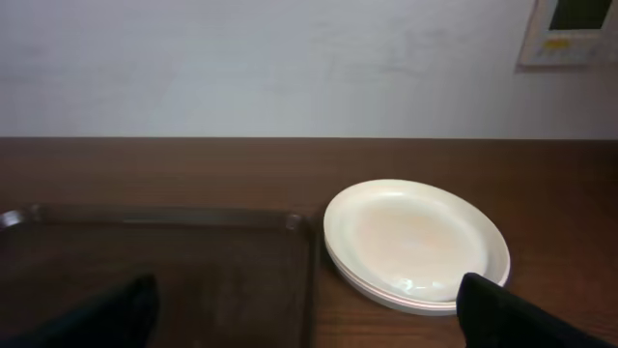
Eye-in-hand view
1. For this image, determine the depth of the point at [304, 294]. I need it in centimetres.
29.6 centimetres
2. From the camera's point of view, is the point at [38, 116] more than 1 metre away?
nope
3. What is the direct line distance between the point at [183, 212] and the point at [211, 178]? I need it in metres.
0.103 metres
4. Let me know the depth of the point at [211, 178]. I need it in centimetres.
49.7 centimetres
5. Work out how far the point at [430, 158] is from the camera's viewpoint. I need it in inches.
21.3 inches
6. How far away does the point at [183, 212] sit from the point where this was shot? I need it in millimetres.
403 millimetres
